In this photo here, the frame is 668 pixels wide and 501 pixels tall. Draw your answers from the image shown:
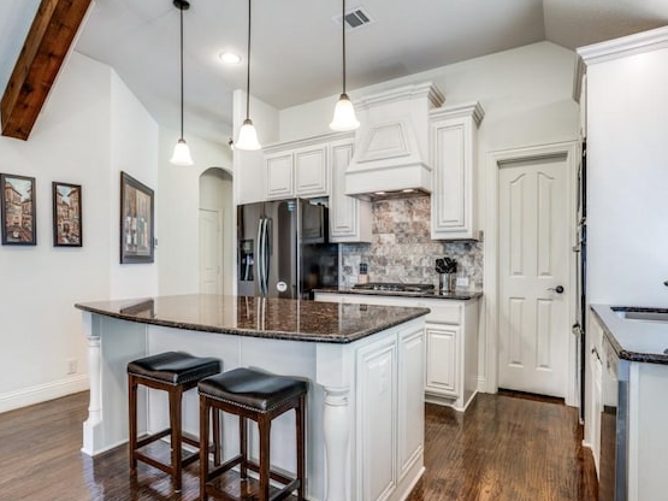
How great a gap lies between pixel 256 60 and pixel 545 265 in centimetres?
329

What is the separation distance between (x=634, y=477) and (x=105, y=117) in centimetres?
462

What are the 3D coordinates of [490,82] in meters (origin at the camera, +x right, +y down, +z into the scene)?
(1.47, -1.57, 3.73)

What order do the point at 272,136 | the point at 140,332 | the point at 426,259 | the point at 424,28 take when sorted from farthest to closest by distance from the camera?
the point at 272,136
the point at 426,259
the point at 424,28
the point at 140,332

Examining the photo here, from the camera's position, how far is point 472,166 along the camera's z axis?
3469 mm

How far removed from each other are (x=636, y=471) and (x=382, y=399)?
0.93m

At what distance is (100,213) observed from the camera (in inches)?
152

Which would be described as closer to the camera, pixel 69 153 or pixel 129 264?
pixel 69 153

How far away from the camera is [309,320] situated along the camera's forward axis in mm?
1782

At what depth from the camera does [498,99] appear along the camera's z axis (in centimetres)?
367

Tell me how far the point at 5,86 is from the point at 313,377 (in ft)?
11.0

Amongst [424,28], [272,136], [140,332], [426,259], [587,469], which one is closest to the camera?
[587,469]

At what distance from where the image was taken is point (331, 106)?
15.2 ft

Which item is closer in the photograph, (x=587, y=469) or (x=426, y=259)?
(x=587, y=469)

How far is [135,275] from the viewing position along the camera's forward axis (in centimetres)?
446

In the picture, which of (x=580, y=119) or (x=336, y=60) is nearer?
(x=580, y=119)

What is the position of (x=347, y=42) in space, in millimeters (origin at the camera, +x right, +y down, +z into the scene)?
(118, -1816, 3533)

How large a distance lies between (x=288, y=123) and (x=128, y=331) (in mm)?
3288

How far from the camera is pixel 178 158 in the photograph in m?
3.05

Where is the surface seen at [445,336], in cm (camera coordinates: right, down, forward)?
(91, 71, 317)

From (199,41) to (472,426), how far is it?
3.88 meters

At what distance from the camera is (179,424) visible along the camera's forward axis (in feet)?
6.59

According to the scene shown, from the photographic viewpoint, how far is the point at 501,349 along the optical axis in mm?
3628
